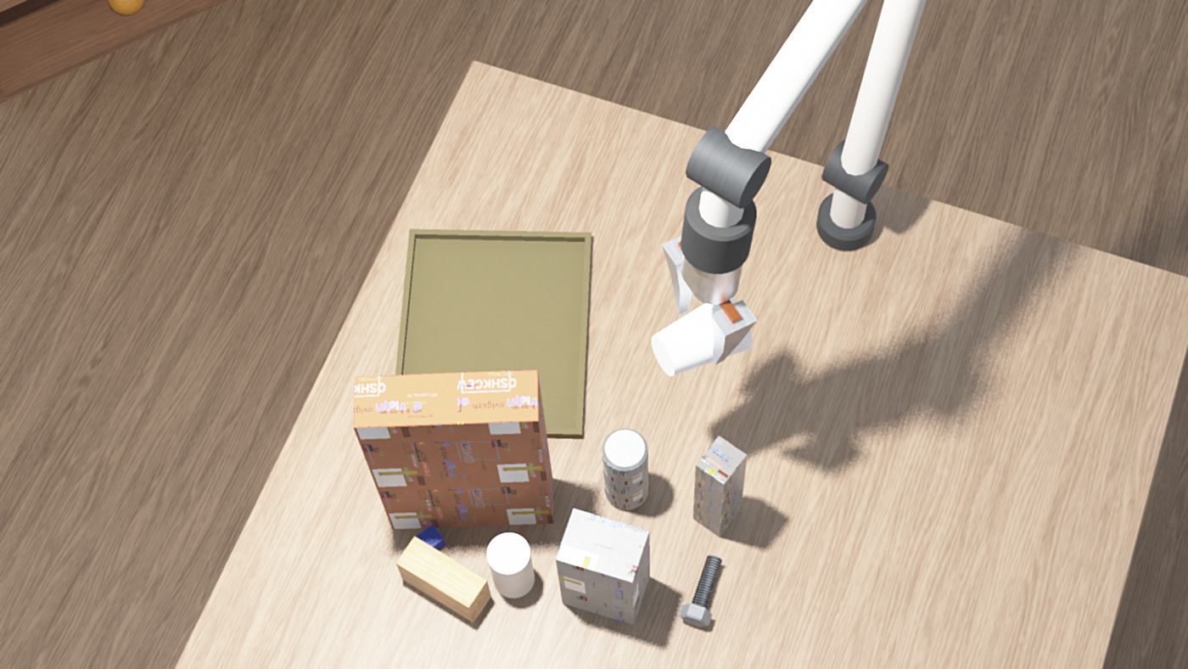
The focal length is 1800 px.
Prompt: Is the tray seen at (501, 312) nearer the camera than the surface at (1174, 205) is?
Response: Yes.

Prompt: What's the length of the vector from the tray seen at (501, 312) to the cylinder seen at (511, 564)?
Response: 38cm.

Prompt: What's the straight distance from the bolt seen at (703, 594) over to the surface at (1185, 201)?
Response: 152cm.

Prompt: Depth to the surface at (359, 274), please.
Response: 318cm.

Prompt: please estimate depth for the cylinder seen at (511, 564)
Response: 206cm.

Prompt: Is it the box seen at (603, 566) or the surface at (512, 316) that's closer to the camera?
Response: The box seen at (603, 566).

